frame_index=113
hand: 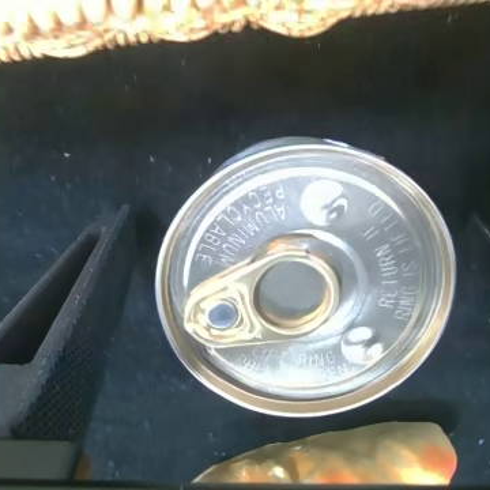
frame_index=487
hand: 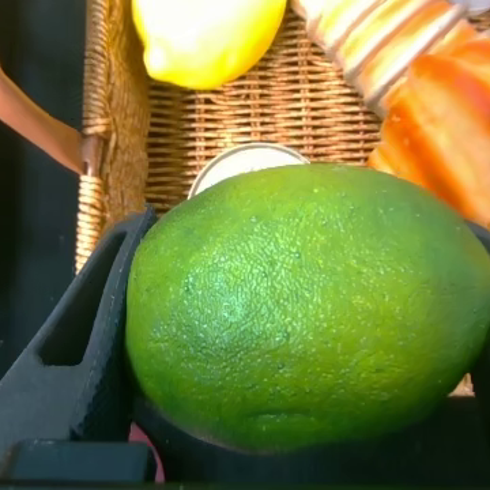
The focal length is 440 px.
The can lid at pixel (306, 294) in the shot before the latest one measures 7cm across.
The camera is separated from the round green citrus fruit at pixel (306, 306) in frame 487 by 7cm.
